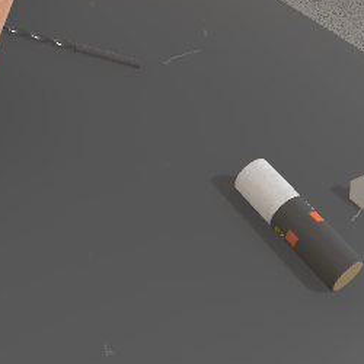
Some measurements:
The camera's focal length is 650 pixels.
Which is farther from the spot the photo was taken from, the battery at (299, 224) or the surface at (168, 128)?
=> the surface at (168, 128)
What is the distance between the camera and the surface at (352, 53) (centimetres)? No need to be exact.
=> approximately 38 cm
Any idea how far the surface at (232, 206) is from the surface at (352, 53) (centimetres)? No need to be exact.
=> approximately 20 cm
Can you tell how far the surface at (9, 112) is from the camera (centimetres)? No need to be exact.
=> approximately 21 cm
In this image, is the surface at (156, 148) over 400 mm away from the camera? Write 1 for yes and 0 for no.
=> 0
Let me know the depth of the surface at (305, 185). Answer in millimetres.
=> approximately 246 mm
